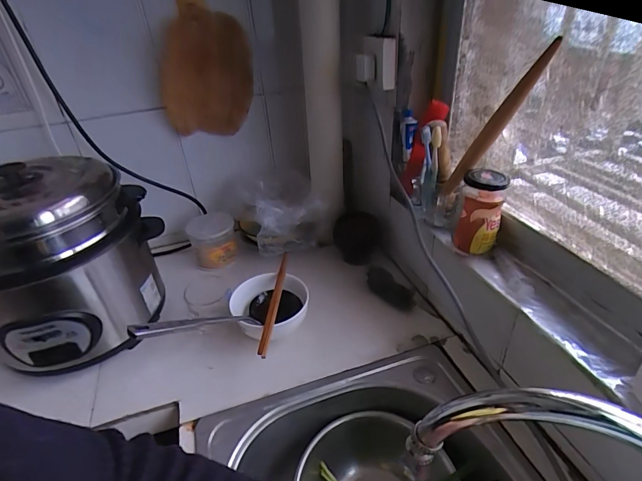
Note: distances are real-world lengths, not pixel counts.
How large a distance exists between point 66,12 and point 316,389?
85.5 cm

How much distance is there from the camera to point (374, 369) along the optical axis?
63.3 cm

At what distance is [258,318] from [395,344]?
240 mm

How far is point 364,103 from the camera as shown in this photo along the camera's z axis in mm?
818

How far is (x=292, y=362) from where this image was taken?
0.653 meters

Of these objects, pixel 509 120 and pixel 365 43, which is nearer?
pixel 509 120

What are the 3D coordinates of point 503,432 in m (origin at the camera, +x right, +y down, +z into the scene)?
(0.242, 0.255, 0.517)

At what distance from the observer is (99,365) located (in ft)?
2.122

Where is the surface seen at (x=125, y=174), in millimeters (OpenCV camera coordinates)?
(-397, -134, 788)

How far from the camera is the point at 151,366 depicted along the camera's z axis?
2.199 ft

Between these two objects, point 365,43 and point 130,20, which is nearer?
point 130,20

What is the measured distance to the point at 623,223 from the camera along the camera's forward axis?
0.450 metres

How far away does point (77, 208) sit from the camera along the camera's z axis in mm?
566

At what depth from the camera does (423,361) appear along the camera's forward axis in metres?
0.642

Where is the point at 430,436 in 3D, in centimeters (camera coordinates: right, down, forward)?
(8.6, 15.5, 30.7)

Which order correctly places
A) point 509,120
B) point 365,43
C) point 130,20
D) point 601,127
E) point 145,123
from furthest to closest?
point 145,123 → point 365,43 → point 130,20 → point 509,120 → point 601,127

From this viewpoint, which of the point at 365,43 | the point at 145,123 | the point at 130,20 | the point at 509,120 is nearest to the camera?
the point at 509,120

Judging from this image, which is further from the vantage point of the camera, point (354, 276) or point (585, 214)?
point (354, 276)

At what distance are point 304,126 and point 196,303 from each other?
47.9 centimetres

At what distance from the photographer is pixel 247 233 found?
0.875 metres

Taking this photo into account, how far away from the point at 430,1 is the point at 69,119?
67.2 cm

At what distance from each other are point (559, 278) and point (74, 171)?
0.789 metres

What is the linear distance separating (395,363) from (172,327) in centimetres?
35.2
